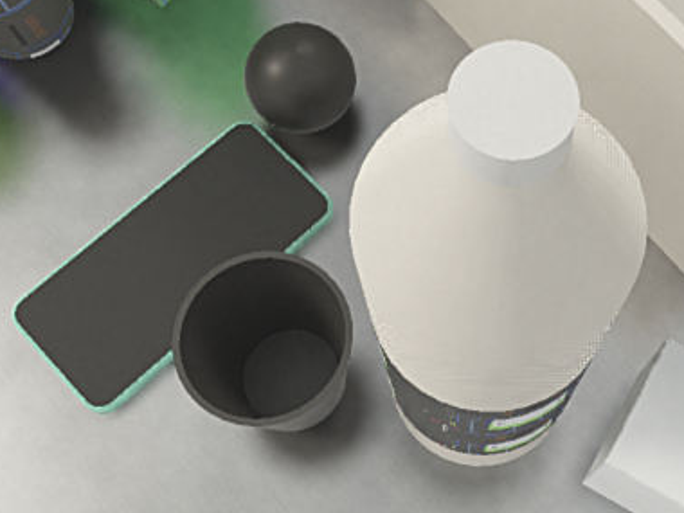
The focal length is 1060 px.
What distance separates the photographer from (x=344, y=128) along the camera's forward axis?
578mm

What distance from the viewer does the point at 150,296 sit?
0.551 m

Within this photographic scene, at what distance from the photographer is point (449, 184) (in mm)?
261

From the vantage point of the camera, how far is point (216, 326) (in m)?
0.496

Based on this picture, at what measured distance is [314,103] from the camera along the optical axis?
53.6 centimetres

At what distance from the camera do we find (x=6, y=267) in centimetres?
57.2

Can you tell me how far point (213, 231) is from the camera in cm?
55.8

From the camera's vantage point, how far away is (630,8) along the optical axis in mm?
403
